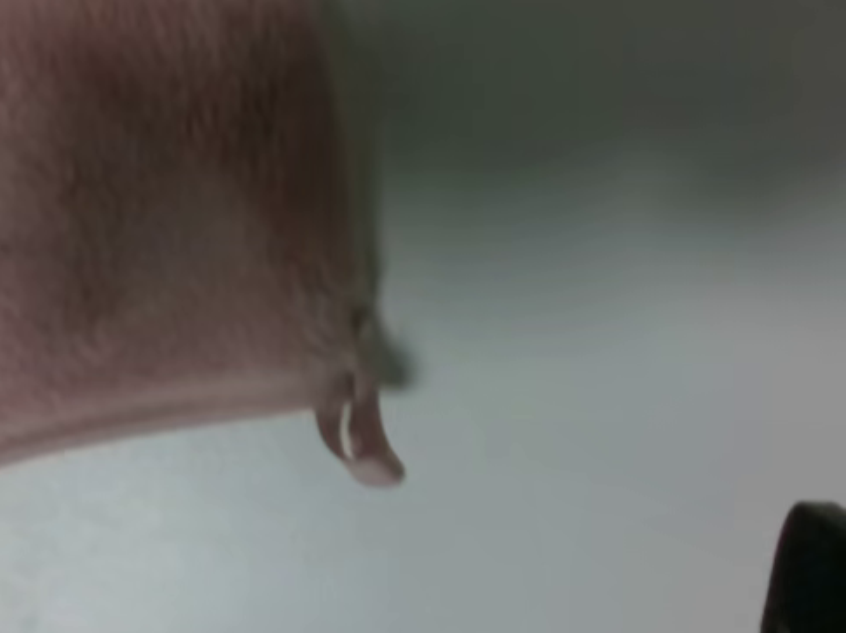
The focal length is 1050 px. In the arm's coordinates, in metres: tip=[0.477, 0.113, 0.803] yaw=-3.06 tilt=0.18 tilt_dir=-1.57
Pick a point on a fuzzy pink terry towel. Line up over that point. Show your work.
Fuzzy pink terry towel: at (40, 204)
Spot straight below the gripper: (307, 427)
Offset right in the picture ~ -0.044 m
Offset up in the picture ~ 0.040 m
Picture right, in the arm's axes = (cos(yaw), sin(yaw)) = (cos(-3.06), sin(-3.06)) = (-0.997, -0.082)
Picture up, in the arm's axes = (-sin(yaw), cos(yaw)) = (0.082, -0.997)
Move = offset right * picture right + offset up * picture up = -0.044 * (-0.997, -0.082) + 0.040 * (0.082, -0.997) = (0.047, -0.036) m
Target = tip + move = (0.477, 0.113) + (0.047, -0.036) = (0.524, 0.077) m
Distance to move = sqrt(0.047**2 + (-0.036)**2) = 0.059 m
Lined up before moving (within 0.02 m)? 0.059 >= 0.02, so no
